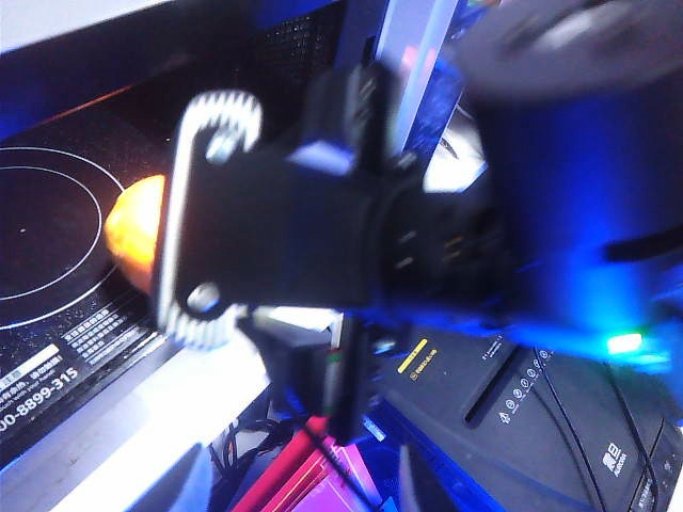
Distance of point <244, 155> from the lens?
approximately 14.0 centimeters

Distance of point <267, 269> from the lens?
approximately 14.6 centimeters

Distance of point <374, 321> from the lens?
approximately 19.7 centimeters

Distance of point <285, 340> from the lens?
approximately 20.4 centimeters

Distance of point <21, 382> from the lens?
approximately 28.0 centimeters

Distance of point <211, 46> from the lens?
approximately 18.3 centimeters

